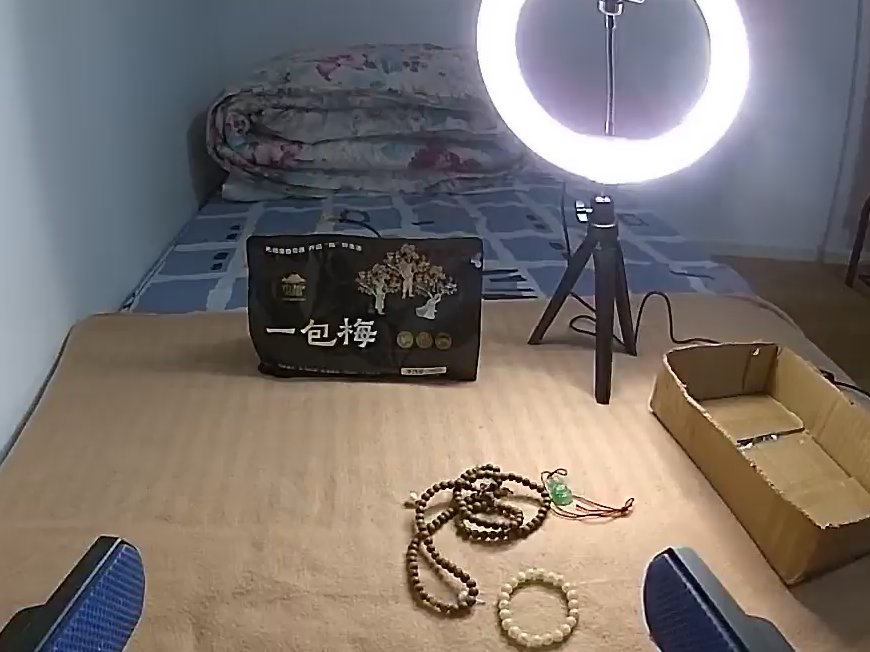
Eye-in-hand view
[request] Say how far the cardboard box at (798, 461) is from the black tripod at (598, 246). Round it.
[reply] About 30 cm.
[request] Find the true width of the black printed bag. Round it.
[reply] About 14 cm.
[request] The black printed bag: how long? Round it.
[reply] About 24 cm.
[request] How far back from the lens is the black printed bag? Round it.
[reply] About 61 cm.
